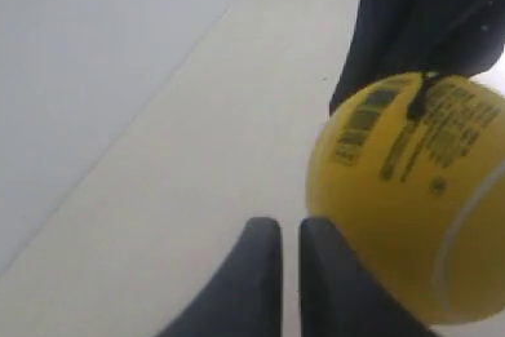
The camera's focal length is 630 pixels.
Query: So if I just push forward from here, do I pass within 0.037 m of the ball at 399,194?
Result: yes
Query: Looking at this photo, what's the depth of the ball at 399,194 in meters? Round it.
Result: 0.13
